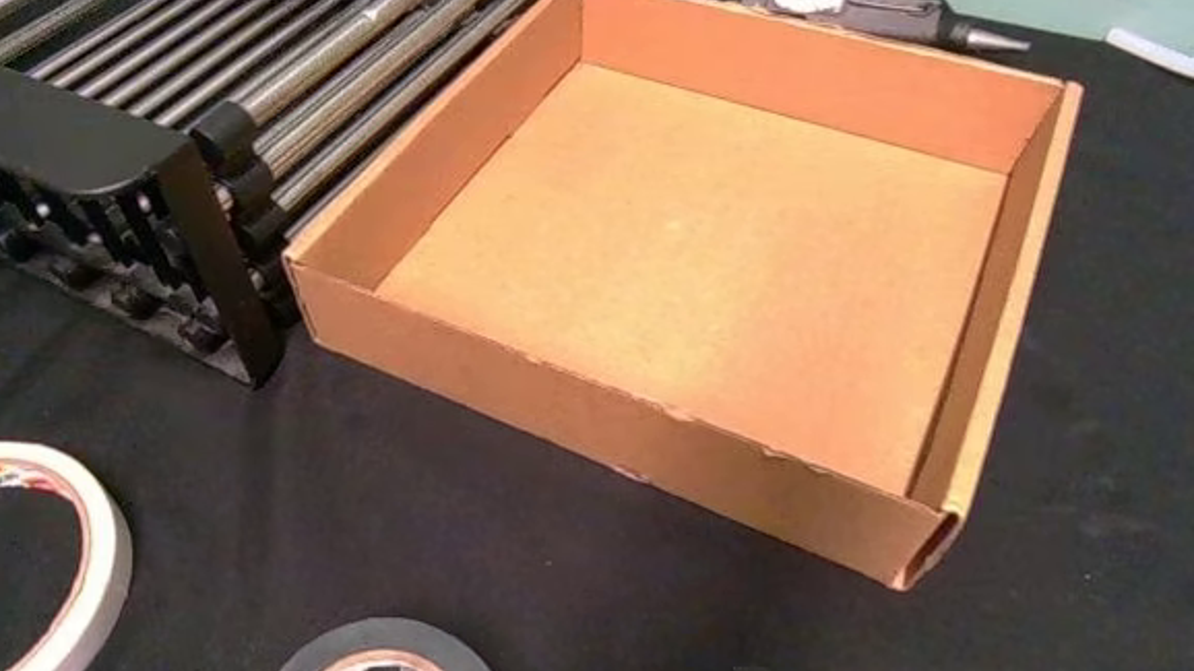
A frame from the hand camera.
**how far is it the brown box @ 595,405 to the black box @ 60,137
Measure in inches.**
6.0 inches

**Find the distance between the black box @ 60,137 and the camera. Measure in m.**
0.202 metres

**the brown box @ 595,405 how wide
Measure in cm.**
20.2 centimetres

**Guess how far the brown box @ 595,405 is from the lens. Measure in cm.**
22.2 centimetres

